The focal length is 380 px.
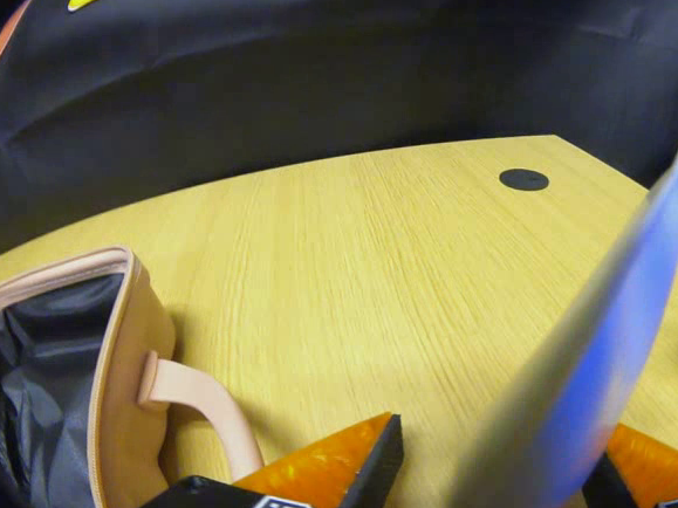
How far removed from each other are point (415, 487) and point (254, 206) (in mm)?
319

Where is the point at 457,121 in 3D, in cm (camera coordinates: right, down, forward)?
(14.2, -20.1, 44.4)

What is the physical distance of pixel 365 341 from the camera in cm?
21.5

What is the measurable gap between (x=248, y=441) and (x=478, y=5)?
0.50 metres

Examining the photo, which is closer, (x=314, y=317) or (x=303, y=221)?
(x=314, y=317)

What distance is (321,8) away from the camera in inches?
13.23

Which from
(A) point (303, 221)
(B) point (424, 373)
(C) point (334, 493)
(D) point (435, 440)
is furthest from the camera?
(A) point (303, 221)

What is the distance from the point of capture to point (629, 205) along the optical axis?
278 mm

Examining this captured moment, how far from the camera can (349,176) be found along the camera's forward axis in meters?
0.40

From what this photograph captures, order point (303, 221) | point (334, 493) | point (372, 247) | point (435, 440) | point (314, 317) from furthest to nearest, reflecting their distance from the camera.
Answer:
1. point (303, 221)
2. point (372, 247)
3. point (314, 317)
4. point (435, 440)
5. point (334, 493)

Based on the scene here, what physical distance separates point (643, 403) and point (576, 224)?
192mm

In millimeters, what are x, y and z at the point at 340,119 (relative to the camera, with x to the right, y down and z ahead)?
(-10, -182, 431)

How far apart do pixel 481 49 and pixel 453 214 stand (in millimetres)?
268

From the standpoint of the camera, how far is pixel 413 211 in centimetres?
32.3

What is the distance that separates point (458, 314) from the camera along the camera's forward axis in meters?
0.22

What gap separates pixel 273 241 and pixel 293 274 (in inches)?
2.18

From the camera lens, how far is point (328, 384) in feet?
0.64

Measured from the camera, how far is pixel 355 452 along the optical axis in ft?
0.38

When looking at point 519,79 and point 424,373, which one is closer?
point 424,373

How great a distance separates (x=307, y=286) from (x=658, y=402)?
23.9 centimetres

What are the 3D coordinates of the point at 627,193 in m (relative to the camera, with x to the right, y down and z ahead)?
(0.292, -0.078, 0.296)

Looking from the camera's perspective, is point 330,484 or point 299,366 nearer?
point 330,484

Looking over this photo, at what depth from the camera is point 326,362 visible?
0.21 meters
